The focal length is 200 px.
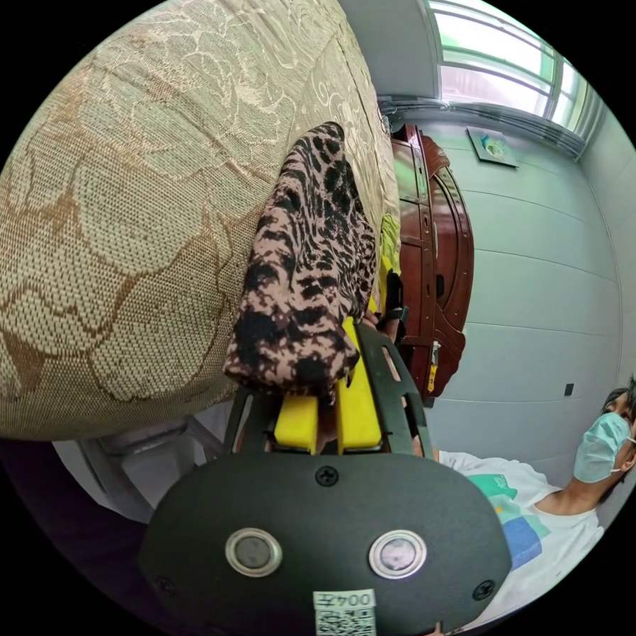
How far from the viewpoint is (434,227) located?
1.253 metres

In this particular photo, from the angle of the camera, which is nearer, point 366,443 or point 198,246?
point 366,443

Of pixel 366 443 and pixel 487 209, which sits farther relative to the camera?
pixel 487 209

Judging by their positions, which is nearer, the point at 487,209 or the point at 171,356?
the point at 171,356

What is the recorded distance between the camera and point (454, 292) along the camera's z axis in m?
1.286

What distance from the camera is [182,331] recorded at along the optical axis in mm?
105

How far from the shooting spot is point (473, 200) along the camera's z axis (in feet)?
4.306

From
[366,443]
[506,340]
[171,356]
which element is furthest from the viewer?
[506,340]

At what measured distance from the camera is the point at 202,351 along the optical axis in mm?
121

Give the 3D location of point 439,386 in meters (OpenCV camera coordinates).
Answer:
(0.891, 0.504, 1.260)

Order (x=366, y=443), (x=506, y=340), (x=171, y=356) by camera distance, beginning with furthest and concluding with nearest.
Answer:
(x=506, y=340), (x=171, y=356), (x=366, y=443)

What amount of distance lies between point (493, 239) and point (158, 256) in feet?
6.810

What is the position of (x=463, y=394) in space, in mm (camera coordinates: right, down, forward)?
(1164, 612, 1280)

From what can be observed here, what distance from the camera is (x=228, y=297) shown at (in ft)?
0.438

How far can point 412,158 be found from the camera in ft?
4.349

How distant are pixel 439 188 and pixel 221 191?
79.08 inches

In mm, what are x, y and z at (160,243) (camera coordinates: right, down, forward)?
(-82, -38, 82)

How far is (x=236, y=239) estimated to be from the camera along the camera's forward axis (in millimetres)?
133

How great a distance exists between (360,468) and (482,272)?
6.133 ft

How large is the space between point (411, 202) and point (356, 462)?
1685mm

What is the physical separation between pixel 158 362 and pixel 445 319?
1585 millimetres

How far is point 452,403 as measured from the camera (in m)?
1.304

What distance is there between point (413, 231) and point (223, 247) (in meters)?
1.472
